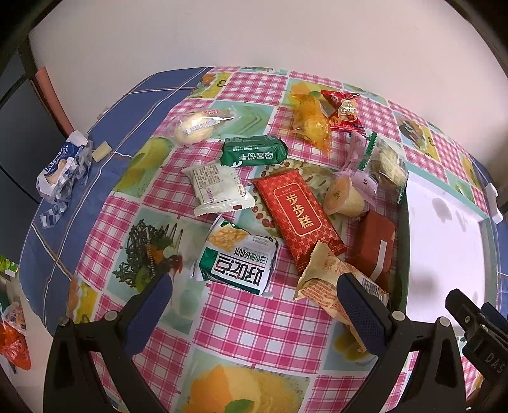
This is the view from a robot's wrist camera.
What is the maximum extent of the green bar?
7.7 cm.
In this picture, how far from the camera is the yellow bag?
22.2 cm.
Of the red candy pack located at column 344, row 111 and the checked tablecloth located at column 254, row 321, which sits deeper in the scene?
The red candy pack.
